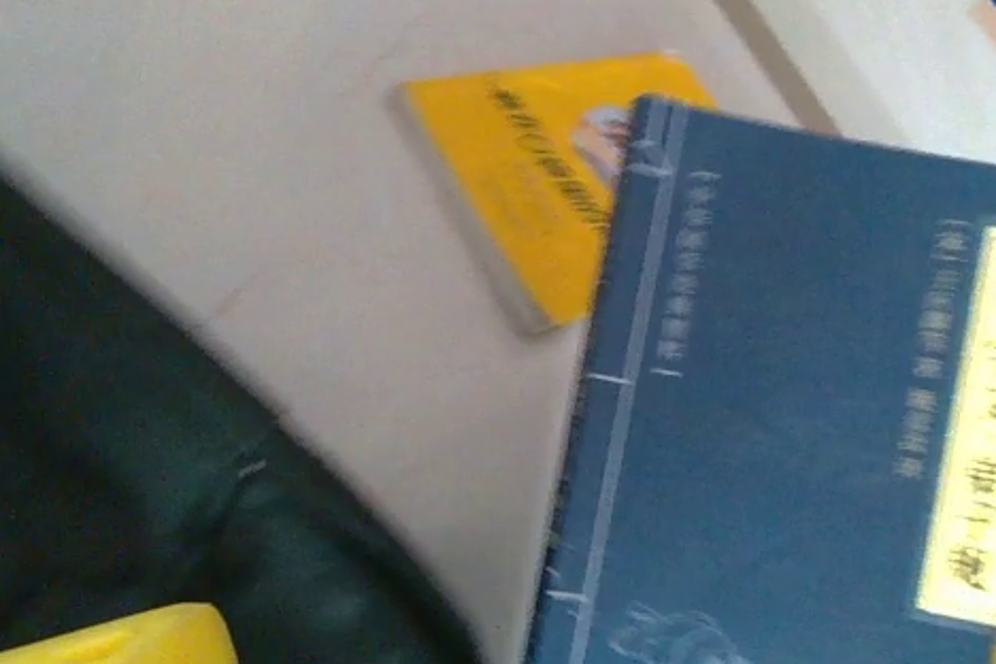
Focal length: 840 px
Increasing the gripper's distance from the blue hardcover book requires a lateral move to the left.
Side of the yellow booklet the gripper is on (as seen in the image): right
Pushing the yellow booklet to the blue hardcover book moves it, in depth from the camera, closer
